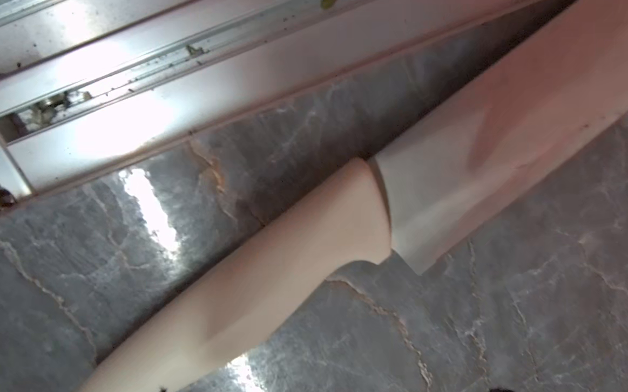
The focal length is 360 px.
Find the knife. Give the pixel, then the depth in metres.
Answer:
(436, 163), 0.117 metres

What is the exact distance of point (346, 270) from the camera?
5.52 inches

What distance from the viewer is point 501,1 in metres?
0.130

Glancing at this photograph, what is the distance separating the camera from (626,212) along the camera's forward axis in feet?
0.469

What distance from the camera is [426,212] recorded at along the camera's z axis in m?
0.121

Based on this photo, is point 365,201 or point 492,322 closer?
point 365,201

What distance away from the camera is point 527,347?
0.527 feet

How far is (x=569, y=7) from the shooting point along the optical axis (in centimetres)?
11.1

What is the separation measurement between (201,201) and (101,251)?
0.126ft

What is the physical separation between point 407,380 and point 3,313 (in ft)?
0.522

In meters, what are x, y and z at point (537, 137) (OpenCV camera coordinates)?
(0.075, -0.018, 0.118)

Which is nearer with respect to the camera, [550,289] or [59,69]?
[59,69]

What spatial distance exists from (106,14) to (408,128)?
0.416ft

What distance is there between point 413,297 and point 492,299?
0.115ft

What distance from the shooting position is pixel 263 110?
0.395 ft

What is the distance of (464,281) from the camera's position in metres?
0.146

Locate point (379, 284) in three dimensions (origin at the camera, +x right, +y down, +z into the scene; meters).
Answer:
(0.027, 0.033, 0.143)
